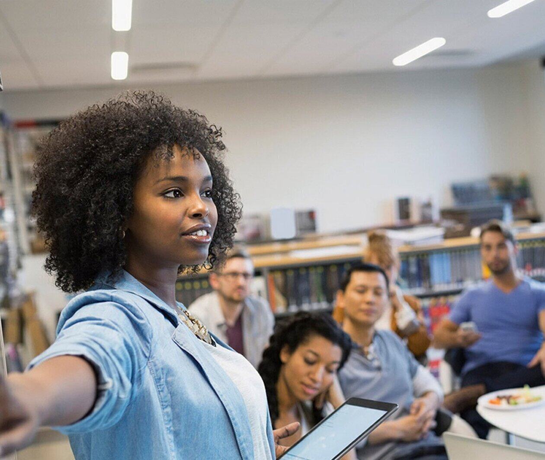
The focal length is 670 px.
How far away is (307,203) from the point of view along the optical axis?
23.8ft

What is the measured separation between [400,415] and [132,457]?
2.09 metres

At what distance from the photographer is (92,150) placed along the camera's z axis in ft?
3.45

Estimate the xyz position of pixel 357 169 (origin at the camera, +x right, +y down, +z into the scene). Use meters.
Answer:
(0.94, -0.67, 7.36)

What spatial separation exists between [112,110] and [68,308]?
403mm

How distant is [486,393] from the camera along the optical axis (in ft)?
11.5

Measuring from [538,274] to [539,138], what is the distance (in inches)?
115

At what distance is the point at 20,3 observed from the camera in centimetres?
379

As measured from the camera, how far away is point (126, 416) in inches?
33.0

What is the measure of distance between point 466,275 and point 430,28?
6.09ft

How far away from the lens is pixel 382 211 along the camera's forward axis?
7.39 metres

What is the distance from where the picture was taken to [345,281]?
10.3ft

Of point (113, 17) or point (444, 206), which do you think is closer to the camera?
point (113, 17)

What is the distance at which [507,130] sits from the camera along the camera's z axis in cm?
777

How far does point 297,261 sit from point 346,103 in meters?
3.16

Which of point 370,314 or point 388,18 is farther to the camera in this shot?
point 388,18

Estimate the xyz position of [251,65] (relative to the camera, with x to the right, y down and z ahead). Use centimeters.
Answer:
(-19, -155, 628)

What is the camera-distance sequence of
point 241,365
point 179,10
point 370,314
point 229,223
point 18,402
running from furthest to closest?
1. point 179,10
2. point 370,314
3. point 229,223
4. point 241,365
5. point 18,402

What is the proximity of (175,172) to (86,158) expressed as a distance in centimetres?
15

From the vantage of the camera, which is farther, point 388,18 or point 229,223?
point 388,18

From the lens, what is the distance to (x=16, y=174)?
22.2ft

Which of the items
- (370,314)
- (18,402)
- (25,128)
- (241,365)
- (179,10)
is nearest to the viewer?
(18,402)

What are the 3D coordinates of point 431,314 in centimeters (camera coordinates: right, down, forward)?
(120, 64, 503)
